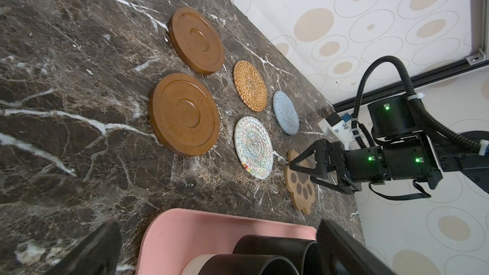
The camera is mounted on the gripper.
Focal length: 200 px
- vertical offset of the tray at x=185, y=234 from the tool axis in the end effector's frame (m)?
- Nudge it 0.122 m down.
- How far is the paw-shaped coaster at x=298, y=182 laterally from where the fingertips are (m)?
- Approximately 0.174 m to the right.
- What is the distance between the camera and the blue-grey coaster at x=284, y=109 (m)?
- It's roughly 0.486 m from the lens.
- What is the distance between the camera and the tray at x=185, y=234 (m)?
- I'd say 0.225 m.
